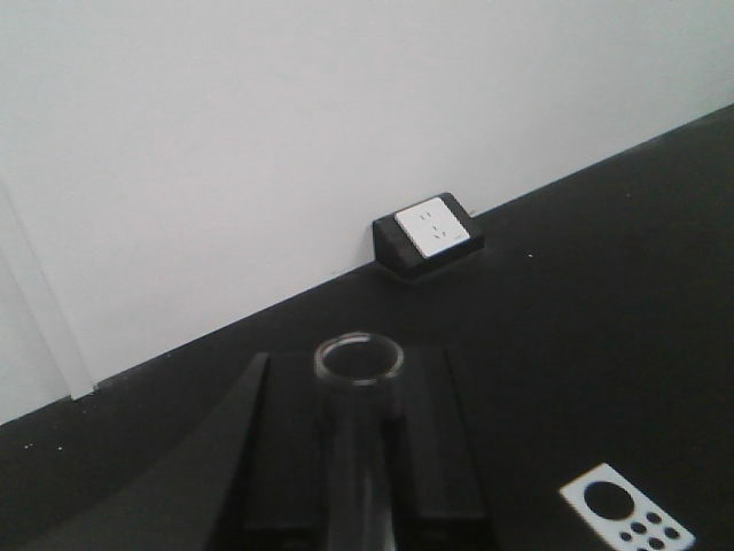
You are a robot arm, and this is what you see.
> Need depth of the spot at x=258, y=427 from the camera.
~0.100 metres
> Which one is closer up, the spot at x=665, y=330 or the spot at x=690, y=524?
the spot at x=690, y=524
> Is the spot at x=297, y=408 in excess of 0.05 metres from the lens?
yes
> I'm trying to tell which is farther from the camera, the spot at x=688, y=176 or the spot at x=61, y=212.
the spot at x=688, y=176
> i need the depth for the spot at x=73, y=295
~0.629 metres
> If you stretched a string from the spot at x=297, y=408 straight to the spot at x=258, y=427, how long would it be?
~0.010 metres
